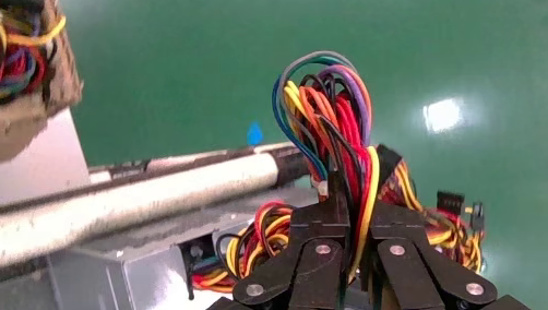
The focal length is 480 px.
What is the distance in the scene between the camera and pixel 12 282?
1.069ft

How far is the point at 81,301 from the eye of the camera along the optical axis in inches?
12.20

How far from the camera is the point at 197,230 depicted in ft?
0.930

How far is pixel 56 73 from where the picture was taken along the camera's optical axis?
9.47 inches

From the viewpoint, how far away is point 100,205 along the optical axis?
295 millimetres

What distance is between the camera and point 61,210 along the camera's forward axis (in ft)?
0.928

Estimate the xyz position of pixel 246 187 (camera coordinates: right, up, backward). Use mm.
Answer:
(-19, -24, -346)

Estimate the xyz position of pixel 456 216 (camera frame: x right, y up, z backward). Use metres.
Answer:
(0.129, -0.043, -0.324)

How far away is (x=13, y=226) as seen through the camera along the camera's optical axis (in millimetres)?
267

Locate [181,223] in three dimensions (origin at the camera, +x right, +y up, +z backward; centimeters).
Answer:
(-5.7, -4.3, -30.6)

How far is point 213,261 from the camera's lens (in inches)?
10.86

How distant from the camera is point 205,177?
335 mm
